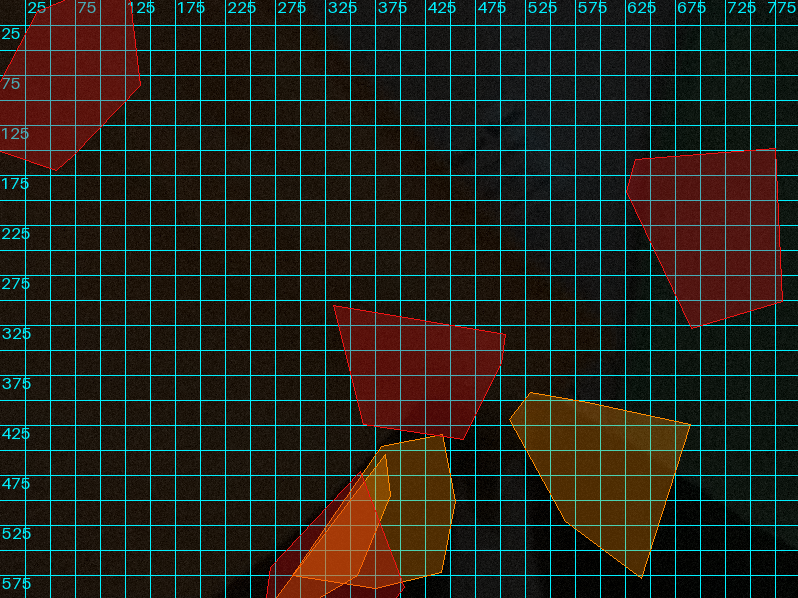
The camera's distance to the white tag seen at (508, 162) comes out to 16.6 cm.
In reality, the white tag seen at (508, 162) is 2.1 cm wide.
